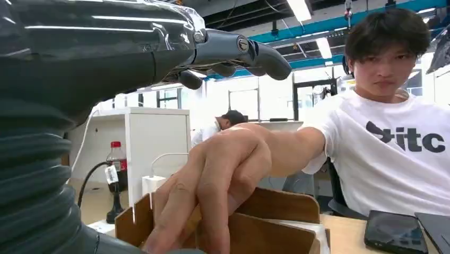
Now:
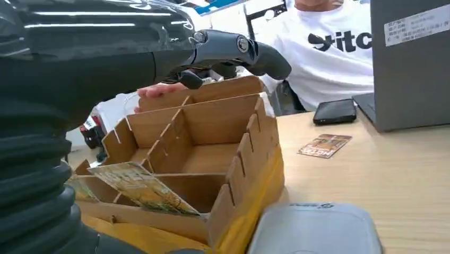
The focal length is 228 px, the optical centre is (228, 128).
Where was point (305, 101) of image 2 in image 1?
[351, 193]
